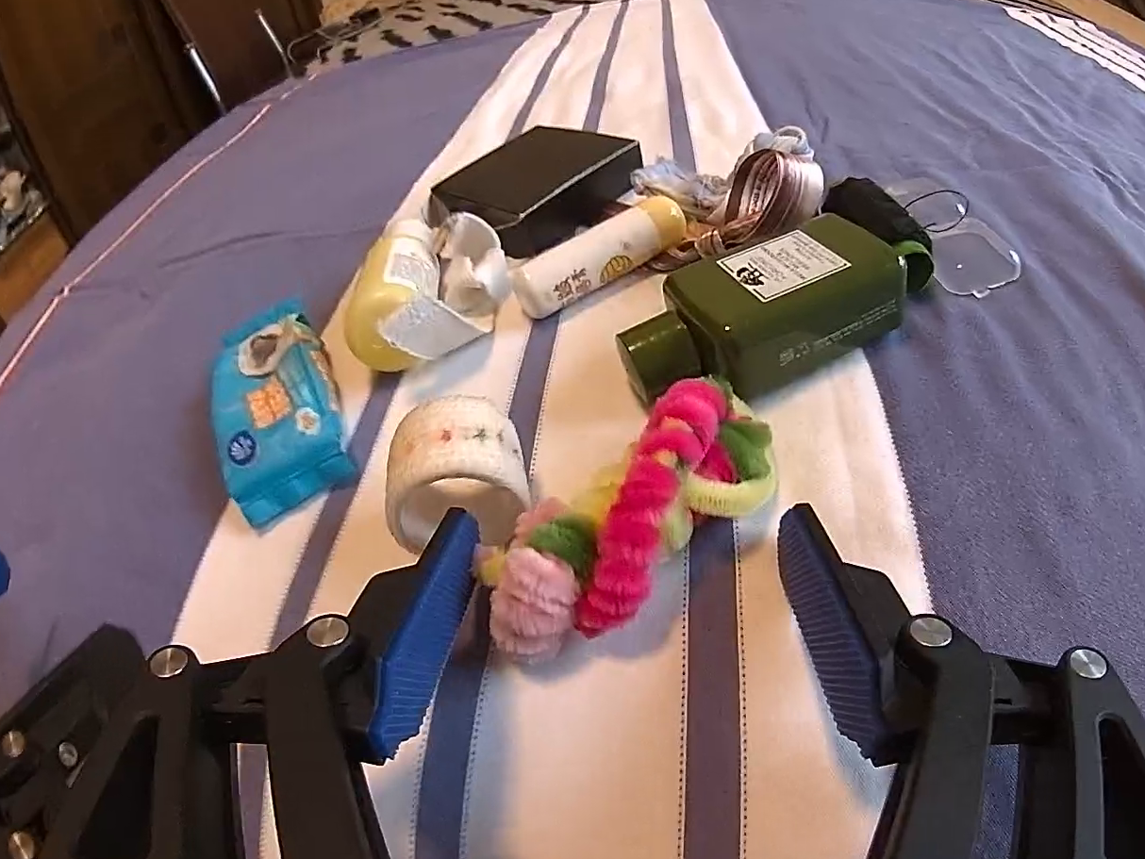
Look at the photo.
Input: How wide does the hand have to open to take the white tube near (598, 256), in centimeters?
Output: 2.1 centimeters
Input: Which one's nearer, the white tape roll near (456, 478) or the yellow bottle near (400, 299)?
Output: The white tape roll
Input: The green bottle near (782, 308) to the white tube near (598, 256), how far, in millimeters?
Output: 76 millimeters
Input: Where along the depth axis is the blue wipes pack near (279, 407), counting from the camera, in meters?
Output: 0.164 meters
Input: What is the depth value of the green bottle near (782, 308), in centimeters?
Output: 14.4 centimeters
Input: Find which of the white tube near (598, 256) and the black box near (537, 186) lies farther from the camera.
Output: The black box
